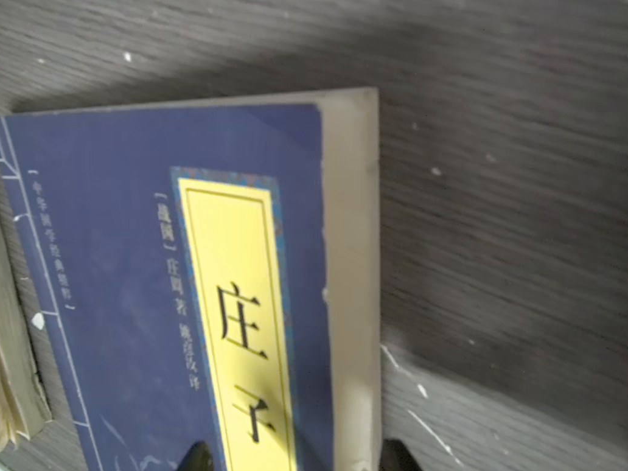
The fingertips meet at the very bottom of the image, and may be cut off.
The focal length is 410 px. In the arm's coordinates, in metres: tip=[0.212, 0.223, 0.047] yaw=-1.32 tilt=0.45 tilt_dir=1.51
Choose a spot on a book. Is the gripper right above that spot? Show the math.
Book: pixel (146, 302)
Where the gripper would land: (312, 429)
Gap right in the picture: about -0.057 m
Gap up in the picture: about 0.018 m
Picture right, in the arm's axes = (cos(yaw), sin(yaw)) = (cos(-1.32), sin(-1.32)) = (0.248, -0.969)
Picture up, in the arm's axes = (-sin(yaw), cos(yaw)) = (0.969, 0.248)
Move = gap right * picture right + gap up * picture up = -0.057 * (0.248, -0.969) + 0.018 * (0.969, 0.248) = (0.003, 0.060) m
Goal = tip + move = (0.212, 0.223) + (0.003, 0.060) = (0.215, 0.283) m
Distance to move = sqrt(0.003^2 + 0.060^2) = 0.060 m
Lined up (within 0.02 m)? 0.060 >= 0.02, so no
